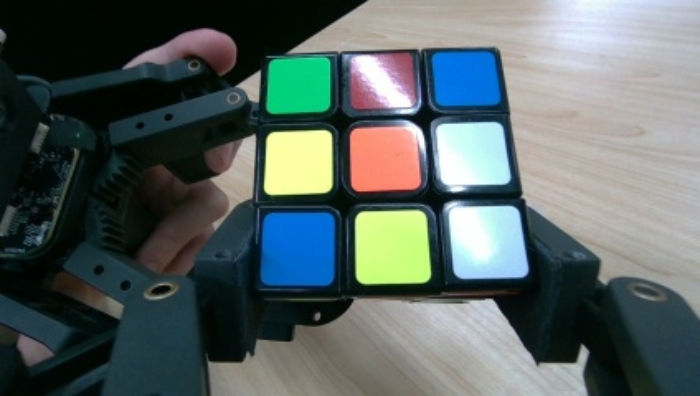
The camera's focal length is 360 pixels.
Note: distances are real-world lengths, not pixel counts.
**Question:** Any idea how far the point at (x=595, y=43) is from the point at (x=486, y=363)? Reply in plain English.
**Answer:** ~29.1 centimetres

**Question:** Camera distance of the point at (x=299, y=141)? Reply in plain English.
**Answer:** 8.5 centimetres, roughly.

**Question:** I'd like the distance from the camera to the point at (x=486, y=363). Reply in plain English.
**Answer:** 16.6 centimetres.

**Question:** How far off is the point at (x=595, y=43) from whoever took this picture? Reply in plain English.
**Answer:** Roughly 30.5 centimetres from the viewpoint.

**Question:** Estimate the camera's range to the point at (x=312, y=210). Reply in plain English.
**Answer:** Roughly 8.1 centimetres from the viewpoint.

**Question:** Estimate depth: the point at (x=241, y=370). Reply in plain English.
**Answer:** Roughly 20.1 centimetres.

